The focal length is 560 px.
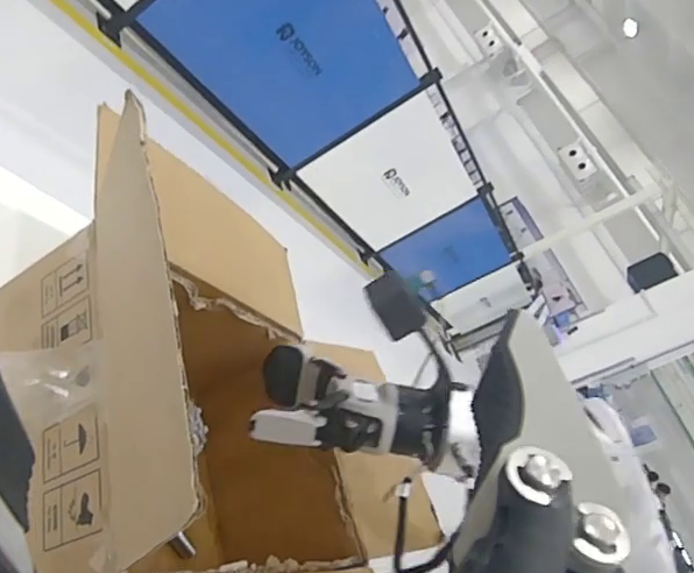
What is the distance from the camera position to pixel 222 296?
50.3cm

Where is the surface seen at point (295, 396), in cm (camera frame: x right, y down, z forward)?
(-4.6, 10.0, 50.7)

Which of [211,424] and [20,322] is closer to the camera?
[20,322]

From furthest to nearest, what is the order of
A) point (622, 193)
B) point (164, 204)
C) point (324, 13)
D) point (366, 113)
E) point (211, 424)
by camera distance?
1. point (622, 193)
2. point (366, 113)
3. point (324, 13)
4. point (211, 424)
5. point (164, 204)

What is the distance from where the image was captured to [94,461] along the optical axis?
28.7 centimetres

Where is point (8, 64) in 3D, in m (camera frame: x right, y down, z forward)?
(-1.054, -0.708, 1.572)

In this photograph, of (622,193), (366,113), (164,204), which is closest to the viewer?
(164,204)

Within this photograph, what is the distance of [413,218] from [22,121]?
3.116 meters

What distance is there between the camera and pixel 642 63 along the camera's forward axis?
6.742 m

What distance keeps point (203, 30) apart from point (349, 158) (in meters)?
1.301

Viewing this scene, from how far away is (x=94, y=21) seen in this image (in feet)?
7.240

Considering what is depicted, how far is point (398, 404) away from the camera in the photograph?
1.459 ft

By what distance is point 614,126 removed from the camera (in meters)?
6.786

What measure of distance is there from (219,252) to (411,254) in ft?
13.619

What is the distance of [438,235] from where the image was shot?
14.783ft

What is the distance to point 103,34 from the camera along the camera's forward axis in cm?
224.0

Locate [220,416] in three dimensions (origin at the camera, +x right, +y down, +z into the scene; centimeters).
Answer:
(-14.5, 15.2, 63.4)

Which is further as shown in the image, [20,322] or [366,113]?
[366,113]

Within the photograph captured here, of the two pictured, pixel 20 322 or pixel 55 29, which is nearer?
pixel 20 322

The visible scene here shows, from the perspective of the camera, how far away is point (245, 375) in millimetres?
635

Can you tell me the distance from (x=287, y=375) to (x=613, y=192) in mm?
6861

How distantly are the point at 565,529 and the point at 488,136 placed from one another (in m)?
6.922

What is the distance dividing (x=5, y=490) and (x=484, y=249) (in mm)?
4945
